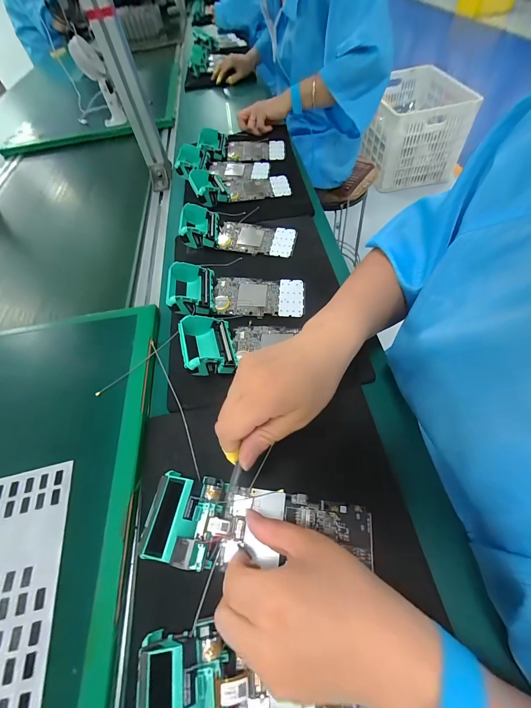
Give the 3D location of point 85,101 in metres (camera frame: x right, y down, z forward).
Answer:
(-0.617, -0.868, 0.989)

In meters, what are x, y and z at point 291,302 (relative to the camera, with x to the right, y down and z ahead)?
(0.036, -0.072, 0.405)

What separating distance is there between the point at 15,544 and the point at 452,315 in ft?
1.406

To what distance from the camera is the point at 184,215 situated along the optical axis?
0.491 m

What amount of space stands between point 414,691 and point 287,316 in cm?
33.7

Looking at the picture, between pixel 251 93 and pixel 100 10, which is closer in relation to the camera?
pixel 100 10

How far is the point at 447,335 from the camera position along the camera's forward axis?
0.225 m

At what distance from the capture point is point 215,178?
559 mm

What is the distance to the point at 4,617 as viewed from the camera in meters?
0.234

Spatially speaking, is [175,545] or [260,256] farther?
[260,256]

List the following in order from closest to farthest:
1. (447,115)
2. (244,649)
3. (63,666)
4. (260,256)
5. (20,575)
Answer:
1. (244,649)
2. (63,666)
3. (20,575)
4. (260,256)
5. (447,115)

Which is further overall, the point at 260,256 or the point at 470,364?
the point at 260,256

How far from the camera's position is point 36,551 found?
259 millimetres

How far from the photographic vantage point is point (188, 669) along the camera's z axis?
192 millimetres

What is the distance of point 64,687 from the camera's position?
21.1 cm

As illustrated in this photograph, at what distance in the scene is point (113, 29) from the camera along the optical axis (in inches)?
17.41

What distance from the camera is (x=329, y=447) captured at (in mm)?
318

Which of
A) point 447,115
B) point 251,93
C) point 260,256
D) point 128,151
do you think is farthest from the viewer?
point 447,115

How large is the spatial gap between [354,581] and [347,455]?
143 millimetres

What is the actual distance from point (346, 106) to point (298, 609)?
80.1 cm

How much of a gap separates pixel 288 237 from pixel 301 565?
0.445 metres

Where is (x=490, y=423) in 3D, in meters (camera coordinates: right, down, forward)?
(0.150, 0.047, 0.192)

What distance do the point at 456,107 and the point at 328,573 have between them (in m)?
1.849
